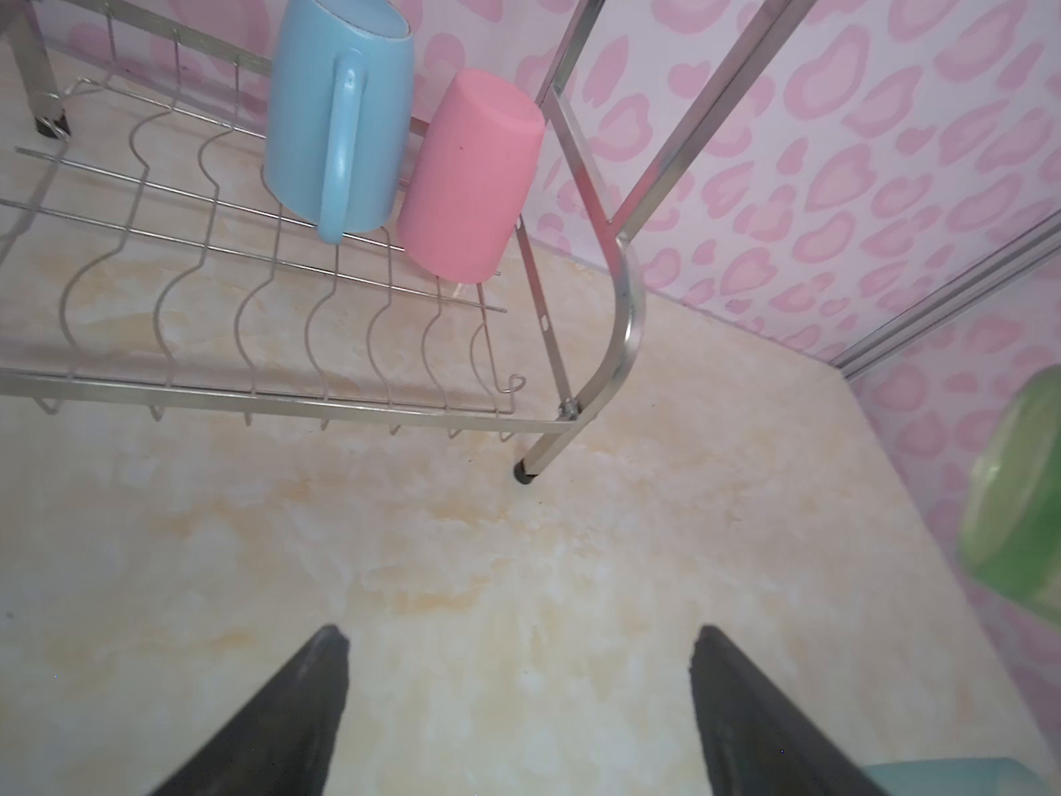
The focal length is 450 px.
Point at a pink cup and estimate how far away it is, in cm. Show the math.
Location: (481, 147)
Edge pixels: (418, 157), (526, 198)
Size in the image = sqrt((526 - 418)**2 + (198 - 157)**2) = 116 px
Physical size ~ 6.9 cm
Distance = focal length * physical size / size in the image = 450 * 6.9 / 116 = 26.8 cm
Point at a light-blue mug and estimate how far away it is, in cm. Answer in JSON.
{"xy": [339, 111], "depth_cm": 22.7}
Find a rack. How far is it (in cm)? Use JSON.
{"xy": [463, 396], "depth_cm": 33.8}
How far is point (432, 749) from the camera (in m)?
0.219
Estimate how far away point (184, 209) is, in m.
0.310
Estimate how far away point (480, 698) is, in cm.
24.0
